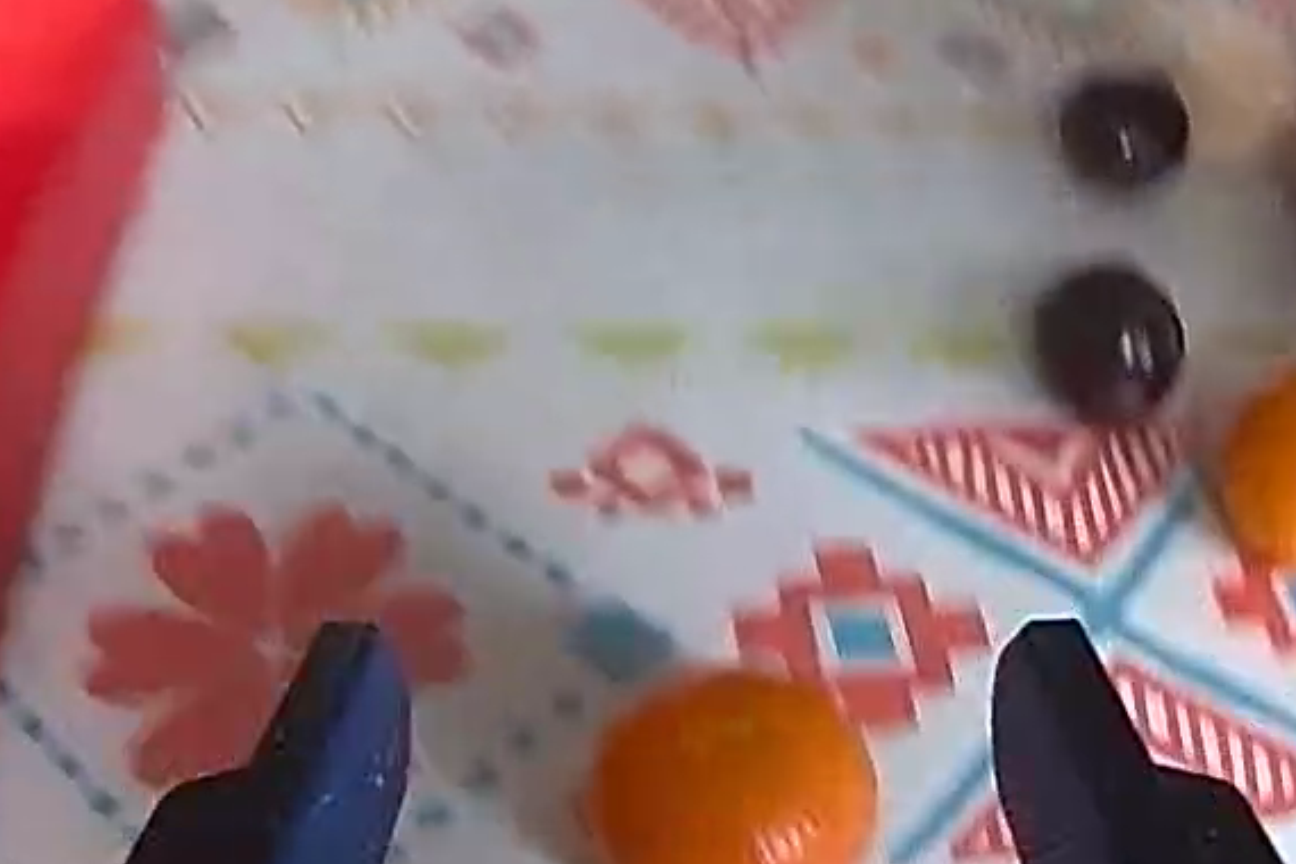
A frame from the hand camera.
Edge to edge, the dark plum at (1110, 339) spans 2.8cm.
